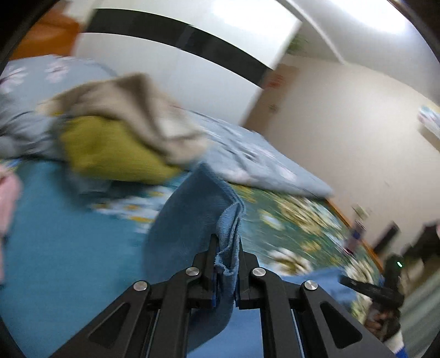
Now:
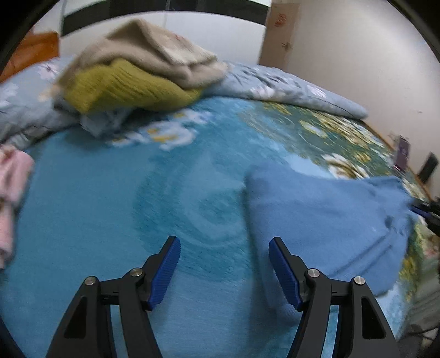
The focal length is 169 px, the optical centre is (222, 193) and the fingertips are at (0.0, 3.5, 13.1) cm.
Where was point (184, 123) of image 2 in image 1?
[159, 205]
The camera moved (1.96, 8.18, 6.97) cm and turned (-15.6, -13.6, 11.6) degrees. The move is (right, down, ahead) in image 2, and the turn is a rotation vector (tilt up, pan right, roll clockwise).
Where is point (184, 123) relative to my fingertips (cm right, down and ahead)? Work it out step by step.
Same point in image 1: (159, 205)
Lens distortion: too large to triangulate
Depth by eye: about 30.8 cm
Right of the camera: about -7.5 cm
Down from the camera: about -13.8 cm
From the fingertips = (right, down, depth) - fingertips = (-7.5, -13.8, 30.8) - (0.0, 3.5, 13.1) = (-7.5, -17.3, 17.7) cm
Would closing now pinch that exact spot? no
